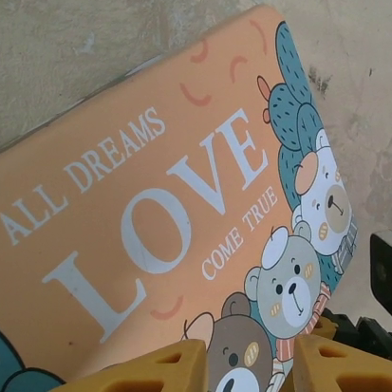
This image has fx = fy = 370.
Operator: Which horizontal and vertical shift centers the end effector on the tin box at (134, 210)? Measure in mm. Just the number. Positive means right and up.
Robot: -31, 29
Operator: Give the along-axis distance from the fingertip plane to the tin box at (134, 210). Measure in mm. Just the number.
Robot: 22
